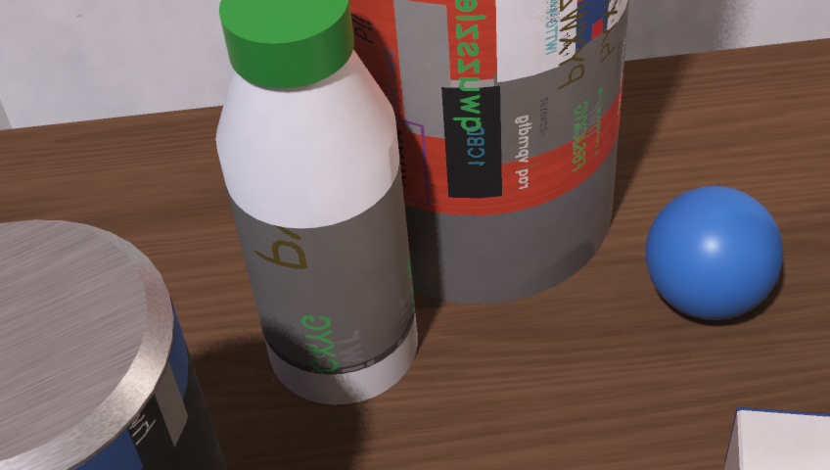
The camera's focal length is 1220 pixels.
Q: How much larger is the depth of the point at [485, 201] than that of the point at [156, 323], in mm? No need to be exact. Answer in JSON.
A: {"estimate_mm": 120}
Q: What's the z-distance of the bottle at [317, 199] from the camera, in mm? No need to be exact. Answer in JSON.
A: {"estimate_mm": 297}
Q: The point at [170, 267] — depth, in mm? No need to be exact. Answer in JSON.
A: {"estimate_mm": 401}
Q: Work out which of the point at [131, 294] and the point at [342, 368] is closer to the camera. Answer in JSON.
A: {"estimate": "point at [131, 294]"}
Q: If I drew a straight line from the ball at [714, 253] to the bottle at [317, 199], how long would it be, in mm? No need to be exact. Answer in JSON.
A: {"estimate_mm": 118}
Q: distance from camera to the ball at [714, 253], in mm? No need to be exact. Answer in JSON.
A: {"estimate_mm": 344}
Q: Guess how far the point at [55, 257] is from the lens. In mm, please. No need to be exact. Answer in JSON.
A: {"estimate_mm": 239}
